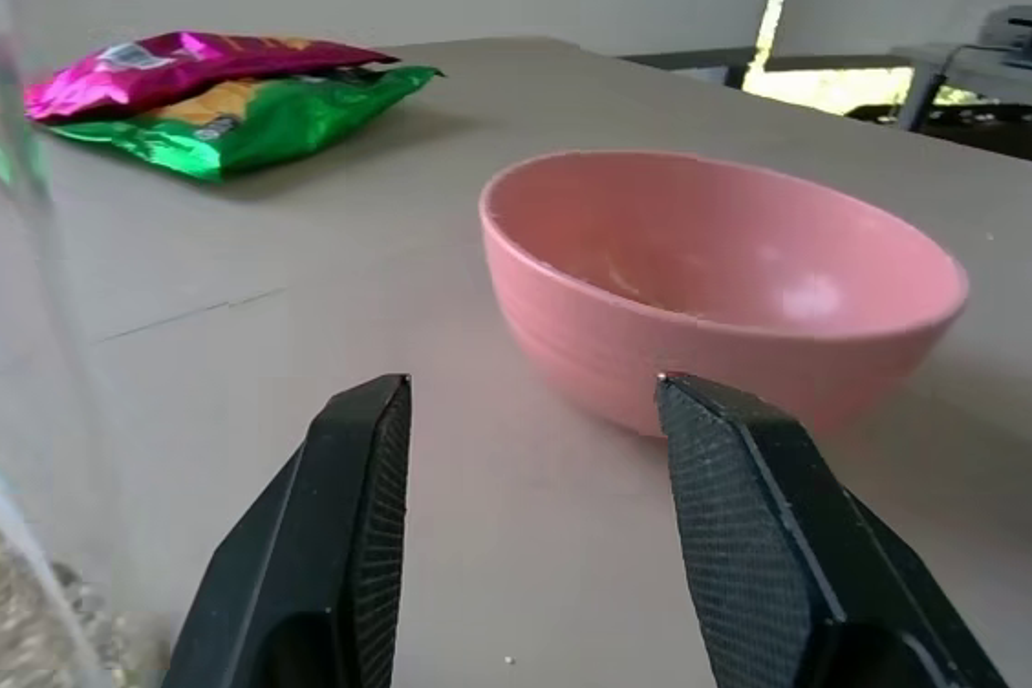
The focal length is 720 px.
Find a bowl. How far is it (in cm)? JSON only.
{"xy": [721, 284], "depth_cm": 25.2}
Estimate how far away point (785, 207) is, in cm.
24.7
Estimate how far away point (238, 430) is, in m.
0.198
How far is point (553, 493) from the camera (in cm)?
18.5
